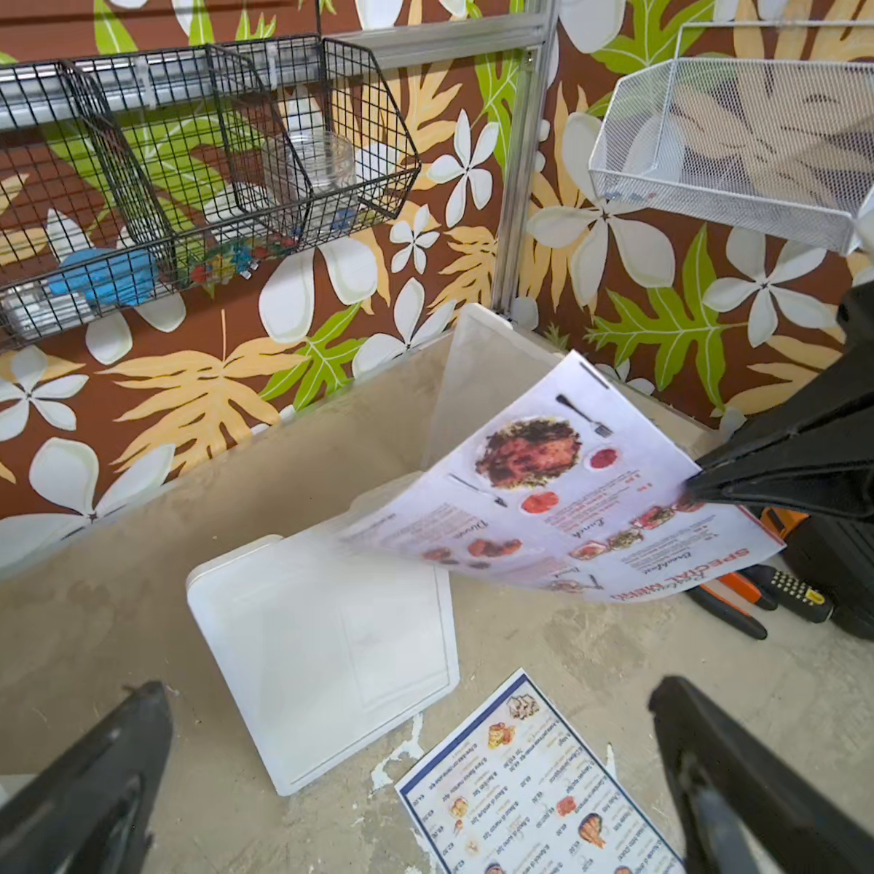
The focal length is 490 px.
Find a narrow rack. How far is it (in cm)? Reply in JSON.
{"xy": [202, 168], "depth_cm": 48.1}
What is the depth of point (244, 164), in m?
0.50
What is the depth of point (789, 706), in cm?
43.8
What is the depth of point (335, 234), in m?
0.45
